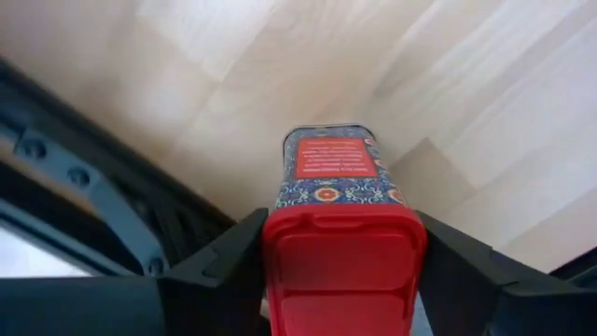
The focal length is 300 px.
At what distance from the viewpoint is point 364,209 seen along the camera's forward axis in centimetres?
8.1

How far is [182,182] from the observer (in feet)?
0.56

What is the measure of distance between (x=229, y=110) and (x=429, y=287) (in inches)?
4.59

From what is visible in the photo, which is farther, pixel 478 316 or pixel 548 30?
pixel 548 30

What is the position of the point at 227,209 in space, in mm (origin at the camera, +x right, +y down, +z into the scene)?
(-44, 22, 180)

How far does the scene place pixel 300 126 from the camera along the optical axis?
15.5 centimetres

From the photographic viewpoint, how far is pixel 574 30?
132mm

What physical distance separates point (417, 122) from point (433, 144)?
1.6cm

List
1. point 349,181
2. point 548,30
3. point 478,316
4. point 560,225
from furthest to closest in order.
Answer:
1. point 560,225
2. point 548,30
3. point 349,181
4. point 478,316

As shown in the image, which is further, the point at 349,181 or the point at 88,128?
the point at 88,128

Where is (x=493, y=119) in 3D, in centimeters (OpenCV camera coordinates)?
(9.7, -2.7, 15.1)

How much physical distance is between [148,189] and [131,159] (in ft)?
0.07

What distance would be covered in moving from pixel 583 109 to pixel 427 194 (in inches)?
3.31

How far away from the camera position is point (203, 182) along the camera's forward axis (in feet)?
0.56

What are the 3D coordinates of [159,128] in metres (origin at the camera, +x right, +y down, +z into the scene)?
(-0.073, -0.023, 0.156)

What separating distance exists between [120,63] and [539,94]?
0.20 metres

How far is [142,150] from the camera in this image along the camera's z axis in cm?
16.2

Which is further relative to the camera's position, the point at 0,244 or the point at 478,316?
the point at 0,244

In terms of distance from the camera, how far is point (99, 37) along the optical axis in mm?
135

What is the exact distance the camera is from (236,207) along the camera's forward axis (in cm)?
17.9

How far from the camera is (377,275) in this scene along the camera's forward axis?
0.08 m

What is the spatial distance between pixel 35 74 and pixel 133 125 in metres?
0.05

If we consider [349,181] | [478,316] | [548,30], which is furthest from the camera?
[548,30]
